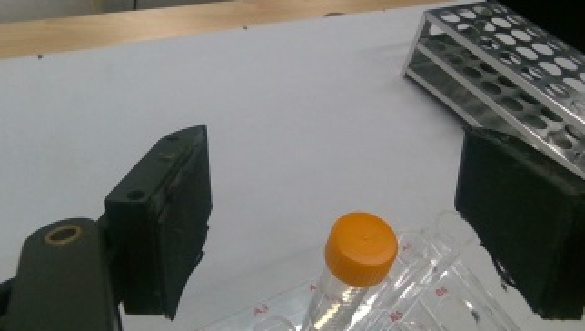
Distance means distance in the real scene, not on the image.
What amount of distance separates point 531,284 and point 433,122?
0.302m

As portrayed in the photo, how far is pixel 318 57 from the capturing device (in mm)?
412

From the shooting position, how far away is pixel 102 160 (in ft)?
0.911

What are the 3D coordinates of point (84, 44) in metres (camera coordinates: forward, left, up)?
(0.397, 0.213, 0.124)

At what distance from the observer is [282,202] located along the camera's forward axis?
277mm

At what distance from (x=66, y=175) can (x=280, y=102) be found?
17.7 centimetres

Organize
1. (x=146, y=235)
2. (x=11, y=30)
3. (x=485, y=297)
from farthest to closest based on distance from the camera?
1. (x=11, y=30)
2. (x=485, y=297)
3. (x=146, y=235)

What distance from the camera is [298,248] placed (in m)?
0.254

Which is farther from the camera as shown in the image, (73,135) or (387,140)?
(387,140)

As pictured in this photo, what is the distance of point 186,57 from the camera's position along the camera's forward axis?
0.377 metres

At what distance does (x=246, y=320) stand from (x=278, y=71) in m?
0.277

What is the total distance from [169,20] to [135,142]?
22.1 centimetres

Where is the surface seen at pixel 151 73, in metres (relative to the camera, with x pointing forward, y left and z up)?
(0.352, 0.127, 0.083)

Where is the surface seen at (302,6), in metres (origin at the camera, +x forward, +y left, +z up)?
(0.531, -0.014, 0.218)

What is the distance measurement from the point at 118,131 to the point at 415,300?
0.241 metres

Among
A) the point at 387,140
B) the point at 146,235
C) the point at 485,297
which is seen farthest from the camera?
the point at 387,140

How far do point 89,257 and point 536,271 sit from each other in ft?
0.264

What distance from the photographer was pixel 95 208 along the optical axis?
0.823 ft

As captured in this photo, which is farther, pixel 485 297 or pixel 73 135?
pixel 73 135

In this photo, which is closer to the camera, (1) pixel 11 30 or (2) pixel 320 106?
(2) pixel 320 106

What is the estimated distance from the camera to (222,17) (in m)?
0.478

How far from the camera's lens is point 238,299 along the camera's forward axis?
0.742 feet

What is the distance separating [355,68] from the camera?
407mm
